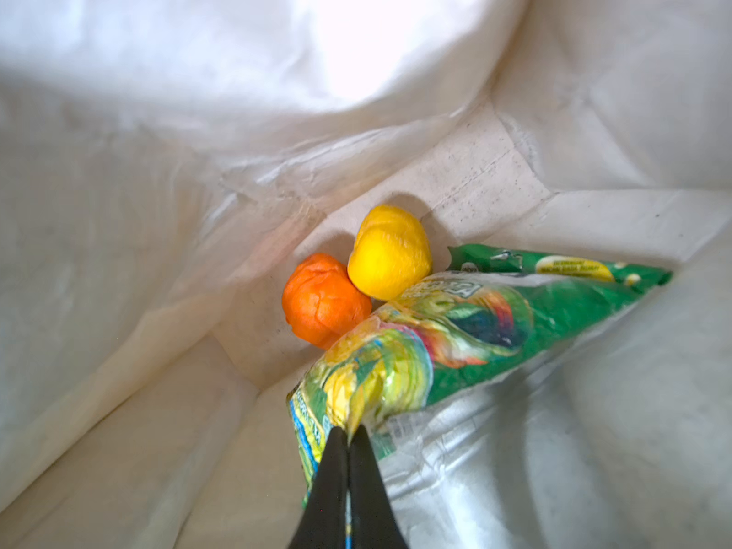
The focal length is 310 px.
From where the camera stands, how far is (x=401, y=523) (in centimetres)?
21.5

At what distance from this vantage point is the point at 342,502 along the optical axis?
6.7 centimetres

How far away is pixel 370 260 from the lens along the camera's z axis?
0.233 m

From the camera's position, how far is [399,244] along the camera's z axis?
0.761 ft

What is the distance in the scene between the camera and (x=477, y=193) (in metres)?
0.280

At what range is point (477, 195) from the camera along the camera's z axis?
27.9 centimetres

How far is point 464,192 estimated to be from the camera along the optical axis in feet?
0.928

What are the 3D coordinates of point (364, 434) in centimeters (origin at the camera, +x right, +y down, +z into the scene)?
(-0.1, 4.1, 8.7)

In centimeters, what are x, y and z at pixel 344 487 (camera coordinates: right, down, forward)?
(-0.5, 4.5, 7.1)

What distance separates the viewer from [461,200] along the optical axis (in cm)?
28.2

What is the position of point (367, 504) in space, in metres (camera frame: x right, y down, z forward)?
(0.000, 0.044, 0.065)

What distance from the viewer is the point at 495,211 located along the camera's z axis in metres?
0.272
